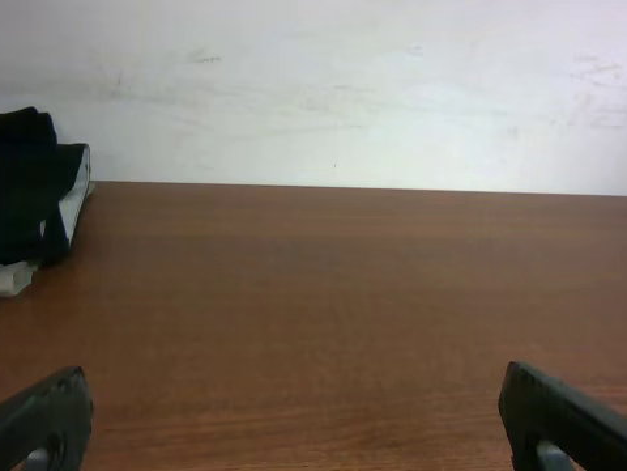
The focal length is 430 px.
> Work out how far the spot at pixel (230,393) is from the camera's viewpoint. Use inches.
about 11.8in
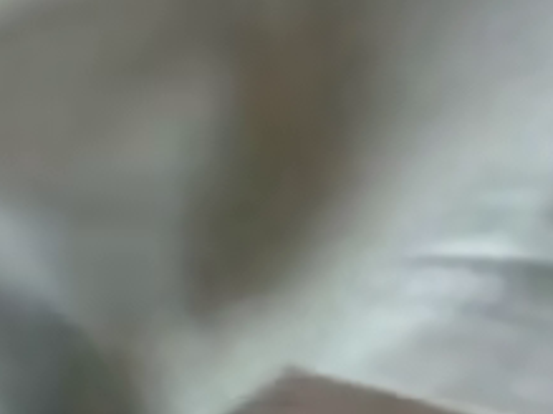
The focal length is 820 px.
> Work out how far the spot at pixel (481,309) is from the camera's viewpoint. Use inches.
about 4.5in
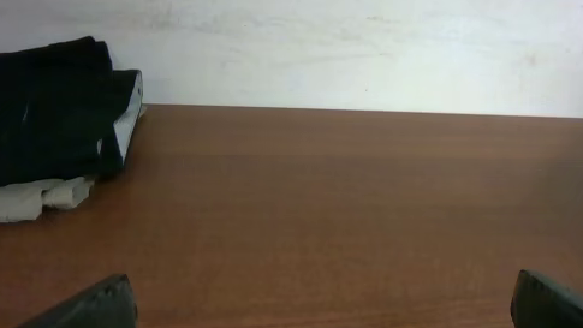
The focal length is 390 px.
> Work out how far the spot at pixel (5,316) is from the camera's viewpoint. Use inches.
about 11.5in
